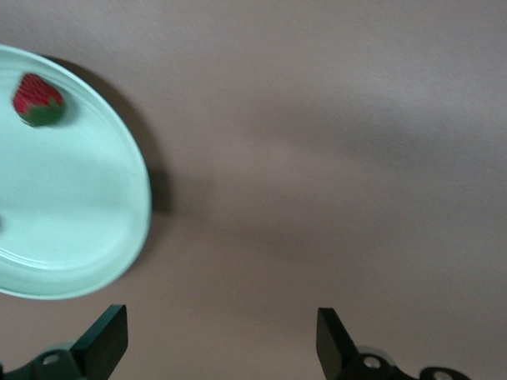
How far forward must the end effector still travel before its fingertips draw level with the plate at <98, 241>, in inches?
4.6 inches.
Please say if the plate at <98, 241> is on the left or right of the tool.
Left.
